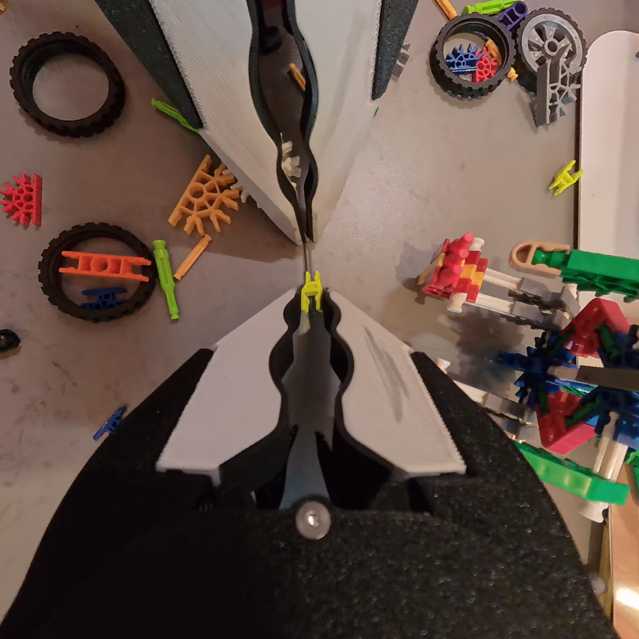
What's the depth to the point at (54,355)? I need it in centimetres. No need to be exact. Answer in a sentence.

It's 14 cm away.

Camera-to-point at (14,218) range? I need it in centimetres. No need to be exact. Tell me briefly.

Estimated at 13 cm.

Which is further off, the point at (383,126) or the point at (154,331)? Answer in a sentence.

It would be the point at (383,126).

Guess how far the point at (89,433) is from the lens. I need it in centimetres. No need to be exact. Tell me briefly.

Estimated at 14 cm.

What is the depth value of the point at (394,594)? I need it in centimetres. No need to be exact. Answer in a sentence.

The camera is 4 cm from the point at (394,594).

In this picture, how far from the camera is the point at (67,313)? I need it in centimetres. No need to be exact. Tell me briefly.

14 cm.

